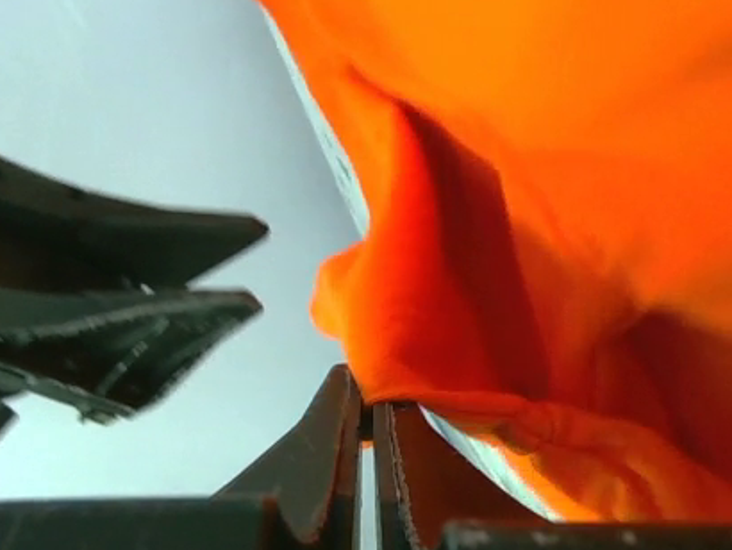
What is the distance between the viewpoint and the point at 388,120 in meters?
0.20

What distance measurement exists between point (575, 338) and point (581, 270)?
14 mm

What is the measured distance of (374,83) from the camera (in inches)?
8.30

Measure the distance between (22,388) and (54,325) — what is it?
4.7cm

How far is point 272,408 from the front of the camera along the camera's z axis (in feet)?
2.26

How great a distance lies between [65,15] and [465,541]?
53.0 centimetres

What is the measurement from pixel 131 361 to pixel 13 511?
269 millimetres

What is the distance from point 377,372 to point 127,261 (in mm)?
211

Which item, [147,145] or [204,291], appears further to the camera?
[147,145]

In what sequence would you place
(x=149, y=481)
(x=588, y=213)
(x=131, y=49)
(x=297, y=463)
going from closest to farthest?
(x=297, y=463) → (x=588, y=213) → (x=131, y=49) → (x=149, y=481)

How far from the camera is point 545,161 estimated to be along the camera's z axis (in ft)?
0.41

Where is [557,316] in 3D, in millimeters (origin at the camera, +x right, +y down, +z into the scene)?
(38, 8, 137)

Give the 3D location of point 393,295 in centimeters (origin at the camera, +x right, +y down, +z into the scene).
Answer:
(0.6, 0.4, 15.1)

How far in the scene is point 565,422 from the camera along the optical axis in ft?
0.42

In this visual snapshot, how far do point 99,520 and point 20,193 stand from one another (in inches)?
11.50

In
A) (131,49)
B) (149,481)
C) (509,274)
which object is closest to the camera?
(509,274)

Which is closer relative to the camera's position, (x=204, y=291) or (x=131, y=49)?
(x=204, y=291)

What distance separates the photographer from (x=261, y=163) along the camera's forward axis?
56.9cm

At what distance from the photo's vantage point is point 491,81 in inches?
5.18

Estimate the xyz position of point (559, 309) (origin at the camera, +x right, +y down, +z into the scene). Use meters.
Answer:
(0.038, 0.007, 0.136)

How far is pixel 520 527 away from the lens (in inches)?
1.31

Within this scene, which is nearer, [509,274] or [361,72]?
[509,274]

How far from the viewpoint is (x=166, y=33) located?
0.51 metres
